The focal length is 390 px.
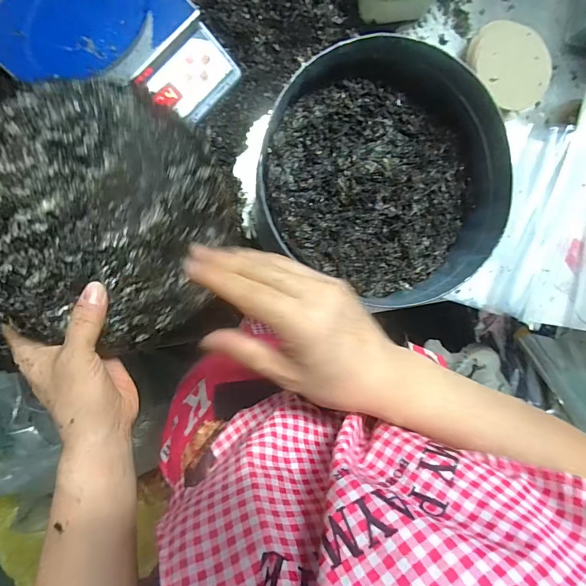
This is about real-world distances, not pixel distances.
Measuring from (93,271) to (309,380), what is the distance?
191mm

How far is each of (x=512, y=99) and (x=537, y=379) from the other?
0.74m

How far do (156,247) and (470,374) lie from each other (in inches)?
34.99

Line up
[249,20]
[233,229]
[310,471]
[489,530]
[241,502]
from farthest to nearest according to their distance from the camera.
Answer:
[249,20] > [233,229] > [310,471] > [241,502] > [489,530]

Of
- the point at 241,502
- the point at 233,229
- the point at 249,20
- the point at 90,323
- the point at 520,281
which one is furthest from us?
the point at 520,281

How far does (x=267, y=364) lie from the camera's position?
249mm

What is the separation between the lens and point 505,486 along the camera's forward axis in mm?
220

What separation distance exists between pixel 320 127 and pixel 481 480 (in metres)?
0.30

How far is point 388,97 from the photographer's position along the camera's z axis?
36.1 cm

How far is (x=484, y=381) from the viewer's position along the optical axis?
0.99 metres

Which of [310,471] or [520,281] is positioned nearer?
[310,471]

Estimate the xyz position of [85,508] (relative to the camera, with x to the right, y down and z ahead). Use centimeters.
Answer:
(-15.3, 15.9, 28.4)

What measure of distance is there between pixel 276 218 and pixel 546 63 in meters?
0.73

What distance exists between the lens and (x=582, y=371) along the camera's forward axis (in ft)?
3.35

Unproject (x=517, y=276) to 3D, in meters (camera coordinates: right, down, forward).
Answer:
(0.452, -0.034, 0.775)

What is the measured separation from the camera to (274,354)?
24.8cm

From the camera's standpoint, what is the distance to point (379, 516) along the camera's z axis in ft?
0.61

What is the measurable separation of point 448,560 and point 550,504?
0.289ft

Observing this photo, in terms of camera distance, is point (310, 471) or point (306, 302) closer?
point (306, 302)

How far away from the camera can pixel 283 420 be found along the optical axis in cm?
28.4

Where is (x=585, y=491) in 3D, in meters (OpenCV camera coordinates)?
(0.156, 0.106, 0.205)

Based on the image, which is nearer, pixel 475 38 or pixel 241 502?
pixel 241 502

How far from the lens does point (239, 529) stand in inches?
7.97
